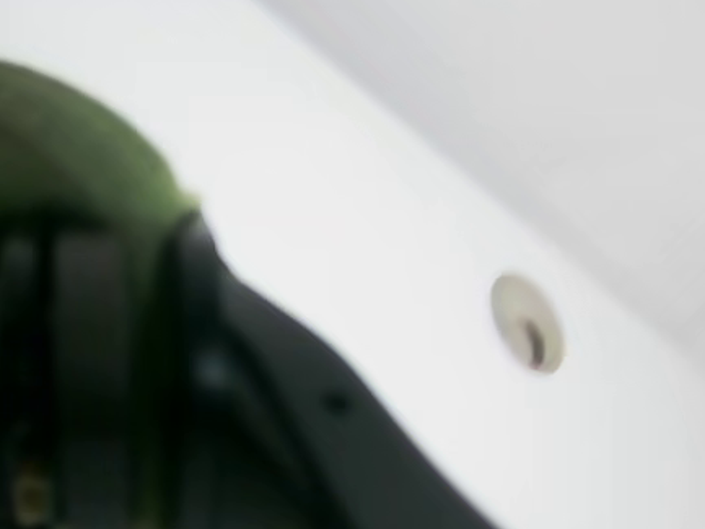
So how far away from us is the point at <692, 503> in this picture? 64.9 centimeters.
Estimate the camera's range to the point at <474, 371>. 54.2 centimeters.
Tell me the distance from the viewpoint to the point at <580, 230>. 69.5 centimeters.
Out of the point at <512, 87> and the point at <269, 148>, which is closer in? The point at <269, 148>.
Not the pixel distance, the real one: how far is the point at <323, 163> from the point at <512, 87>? 15.7 centimeters.
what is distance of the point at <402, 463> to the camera 7.9 centimeters.
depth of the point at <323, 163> 52.5 centimeters.
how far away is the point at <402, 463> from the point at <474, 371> 46.9 centimeters.
